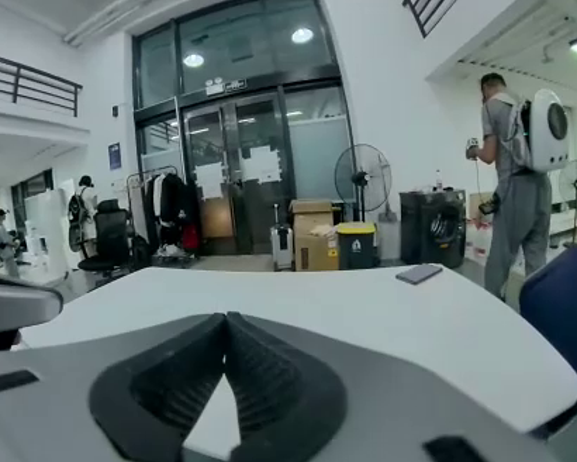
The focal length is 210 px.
need distance the surface at column 249, row 78 to the surface at column 97, row 276

395 centimetres

Distance from camera to the surface at column 246, row 197: does it exceed 500 centimetres?

nope

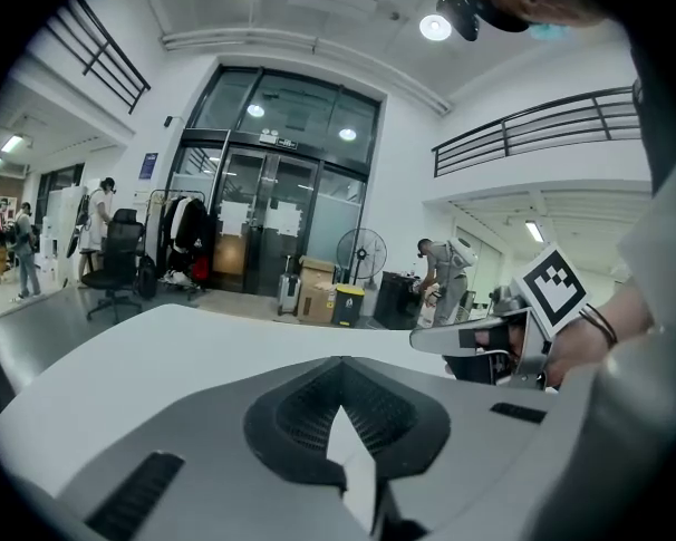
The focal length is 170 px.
need distance the surface at column 469, row 216 to the surface at column 310, row 309

434 centimetres

Distance from camera to the surface at column 290, row 252: does it exceed 700 centimetres?

nope

